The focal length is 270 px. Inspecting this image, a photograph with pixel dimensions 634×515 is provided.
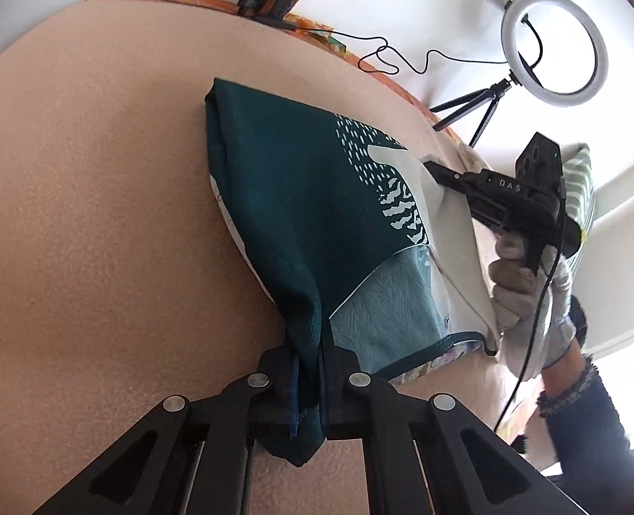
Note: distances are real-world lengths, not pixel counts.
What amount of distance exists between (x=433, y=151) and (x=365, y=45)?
250 millimetres

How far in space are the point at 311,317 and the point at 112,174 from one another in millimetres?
125

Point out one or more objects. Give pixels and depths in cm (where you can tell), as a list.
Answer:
- small tripod (553, 51)
- small folded garment (305, 210): 14.4 cm
- peach blanket (91, 227): 9.5 cm

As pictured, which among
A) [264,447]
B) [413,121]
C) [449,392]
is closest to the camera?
[264,447]

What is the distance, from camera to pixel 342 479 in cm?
10.9

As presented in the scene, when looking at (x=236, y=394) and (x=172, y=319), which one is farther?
(x=172, y=319)

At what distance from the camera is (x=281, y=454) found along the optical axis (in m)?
0.095

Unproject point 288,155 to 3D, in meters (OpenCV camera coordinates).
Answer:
(-0.016, -0.059, 0.150)

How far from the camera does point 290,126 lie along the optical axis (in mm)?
158

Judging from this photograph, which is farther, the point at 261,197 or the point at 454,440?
the point at 261,197

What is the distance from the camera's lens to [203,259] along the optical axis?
4.77 inches

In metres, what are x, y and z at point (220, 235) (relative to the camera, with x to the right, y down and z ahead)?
(-0.048, -0.011, 0.131)

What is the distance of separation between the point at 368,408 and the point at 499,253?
0.794ft

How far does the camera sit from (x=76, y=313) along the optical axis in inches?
3.12

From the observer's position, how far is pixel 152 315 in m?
0.099

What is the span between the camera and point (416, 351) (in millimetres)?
147

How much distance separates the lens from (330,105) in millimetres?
246

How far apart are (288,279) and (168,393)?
7.1 cm
